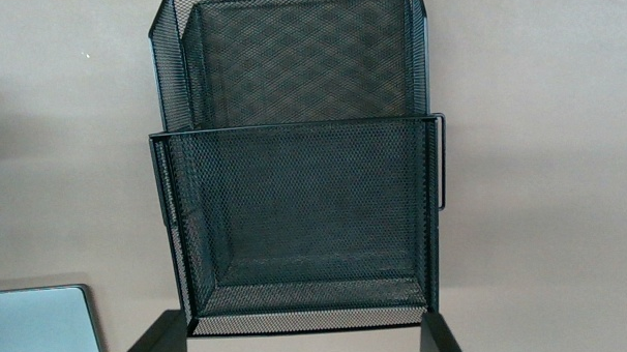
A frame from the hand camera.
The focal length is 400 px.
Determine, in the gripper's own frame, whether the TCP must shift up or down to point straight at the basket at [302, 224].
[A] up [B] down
[B] down
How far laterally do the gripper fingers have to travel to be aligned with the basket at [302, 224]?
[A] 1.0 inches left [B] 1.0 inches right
[A] 1.0 inches left
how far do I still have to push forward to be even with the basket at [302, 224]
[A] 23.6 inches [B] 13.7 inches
[B] 13.7 inches
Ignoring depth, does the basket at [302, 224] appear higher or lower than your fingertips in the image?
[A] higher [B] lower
[A] higher
